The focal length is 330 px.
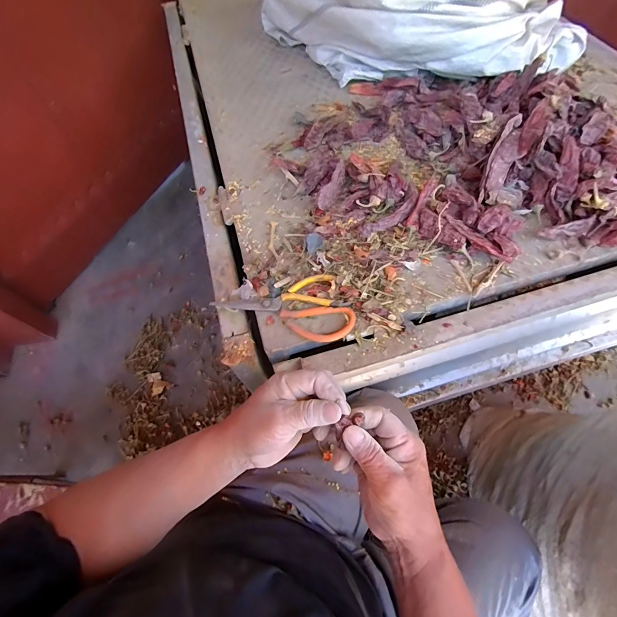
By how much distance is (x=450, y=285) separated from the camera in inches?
18.31

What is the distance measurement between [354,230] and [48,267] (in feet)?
4.001

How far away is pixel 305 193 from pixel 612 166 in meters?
0.464

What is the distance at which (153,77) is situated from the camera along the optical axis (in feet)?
4.161

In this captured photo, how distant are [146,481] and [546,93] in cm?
76.1

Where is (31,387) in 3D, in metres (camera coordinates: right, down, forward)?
(-0.867, 0.248, 1.016)

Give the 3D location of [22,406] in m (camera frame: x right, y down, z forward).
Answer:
(-0.881, 0.303, 1.000)

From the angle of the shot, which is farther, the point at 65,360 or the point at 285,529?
the point at 65,360

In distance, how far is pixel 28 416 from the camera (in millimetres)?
997

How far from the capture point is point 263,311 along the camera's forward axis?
0.447m

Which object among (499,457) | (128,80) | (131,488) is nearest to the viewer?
(131,488)

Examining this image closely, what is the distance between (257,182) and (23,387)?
103.0 centimetres

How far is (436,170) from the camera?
56.2cm

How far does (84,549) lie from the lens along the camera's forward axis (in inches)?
11.19

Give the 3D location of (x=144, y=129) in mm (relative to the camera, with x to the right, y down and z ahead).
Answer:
(-662, -721, 1311)

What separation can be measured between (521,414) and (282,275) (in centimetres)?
78.4

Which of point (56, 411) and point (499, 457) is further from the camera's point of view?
point (56, 411)

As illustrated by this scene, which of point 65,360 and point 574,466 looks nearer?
point 574,466

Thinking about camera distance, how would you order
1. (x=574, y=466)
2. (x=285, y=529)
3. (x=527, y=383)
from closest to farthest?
(x=285, y=529) → (x=574, y=466) → (x=527, y=383)

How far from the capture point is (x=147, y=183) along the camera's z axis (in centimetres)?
141.8

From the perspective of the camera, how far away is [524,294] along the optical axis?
1.548 ft

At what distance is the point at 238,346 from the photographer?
1.460 ft

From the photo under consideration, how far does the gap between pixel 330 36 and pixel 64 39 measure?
92.3 cm
